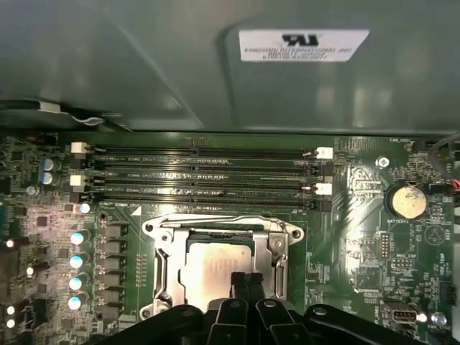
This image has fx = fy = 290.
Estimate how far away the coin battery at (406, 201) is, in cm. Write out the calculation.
Actual span: about 2.0 cm
Edges: (406, 185), (406, 218)
Apparent span = 218 - 185 = 33 px
Distance from the camera = focal length * actual span / apparent span = 290 * 2.0 / 33 = 17.6 cm
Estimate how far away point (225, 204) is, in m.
0.181
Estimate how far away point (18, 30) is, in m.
0.075
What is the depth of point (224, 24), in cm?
6.4
